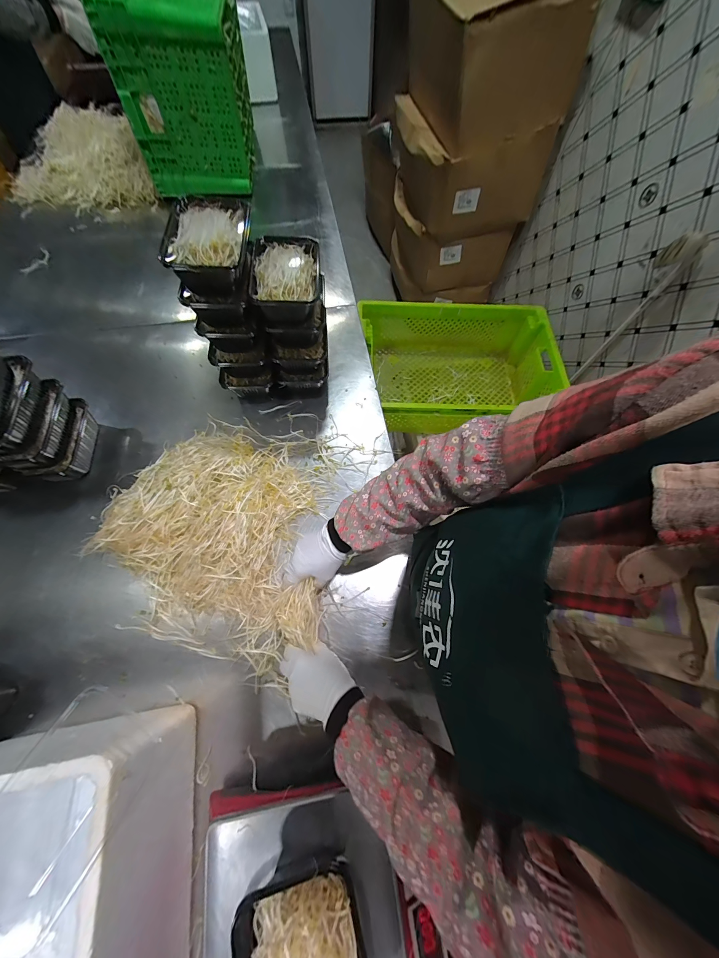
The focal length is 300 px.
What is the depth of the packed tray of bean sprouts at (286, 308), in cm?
56.7
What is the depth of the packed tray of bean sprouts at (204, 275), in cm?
51.6
